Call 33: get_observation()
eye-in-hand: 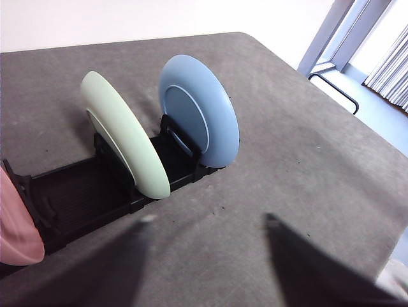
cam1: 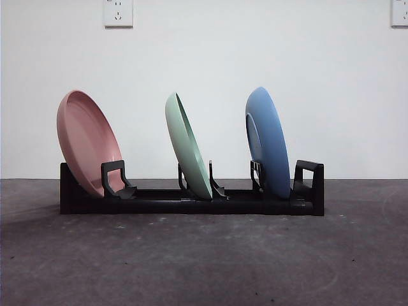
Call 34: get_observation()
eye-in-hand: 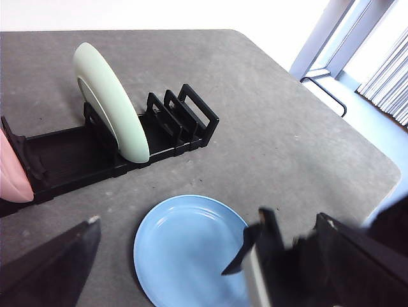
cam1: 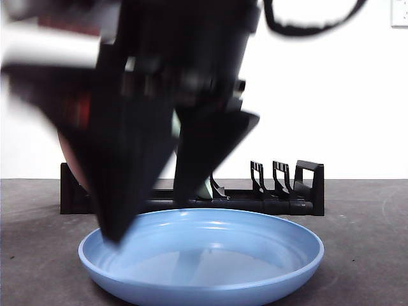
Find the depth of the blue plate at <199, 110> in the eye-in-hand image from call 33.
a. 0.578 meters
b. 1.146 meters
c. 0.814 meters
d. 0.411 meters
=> d.
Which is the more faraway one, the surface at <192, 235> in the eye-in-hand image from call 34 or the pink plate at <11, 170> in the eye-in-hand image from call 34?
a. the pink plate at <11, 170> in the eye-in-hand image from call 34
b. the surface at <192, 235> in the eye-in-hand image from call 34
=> b.
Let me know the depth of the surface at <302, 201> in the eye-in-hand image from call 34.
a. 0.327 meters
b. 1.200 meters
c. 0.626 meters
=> c.
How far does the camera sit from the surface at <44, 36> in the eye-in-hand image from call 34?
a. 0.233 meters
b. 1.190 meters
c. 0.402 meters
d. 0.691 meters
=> d.
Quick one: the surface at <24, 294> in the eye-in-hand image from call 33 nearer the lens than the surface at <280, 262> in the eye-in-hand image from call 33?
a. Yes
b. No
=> b.
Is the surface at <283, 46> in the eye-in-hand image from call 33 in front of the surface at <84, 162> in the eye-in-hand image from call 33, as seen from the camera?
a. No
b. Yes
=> a.
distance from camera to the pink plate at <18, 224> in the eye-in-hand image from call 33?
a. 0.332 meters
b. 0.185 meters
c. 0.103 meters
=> a.
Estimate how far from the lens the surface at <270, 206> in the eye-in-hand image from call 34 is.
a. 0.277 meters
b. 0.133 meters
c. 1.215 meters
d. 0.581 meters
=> d.
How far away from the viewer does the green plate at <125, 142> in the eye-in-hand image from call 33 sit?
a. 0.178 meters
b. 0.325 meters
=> b.
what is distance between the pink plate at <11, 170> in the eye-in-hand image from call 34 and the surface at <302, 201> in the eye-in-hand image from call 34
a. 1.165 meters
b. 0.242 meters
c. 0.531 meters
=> c.
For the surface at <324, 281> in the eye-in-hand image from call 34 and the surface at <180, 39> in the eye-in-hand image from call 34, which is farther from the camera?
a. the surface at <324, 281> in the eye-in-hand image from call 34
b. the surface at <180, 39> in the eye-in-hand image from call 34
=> b.
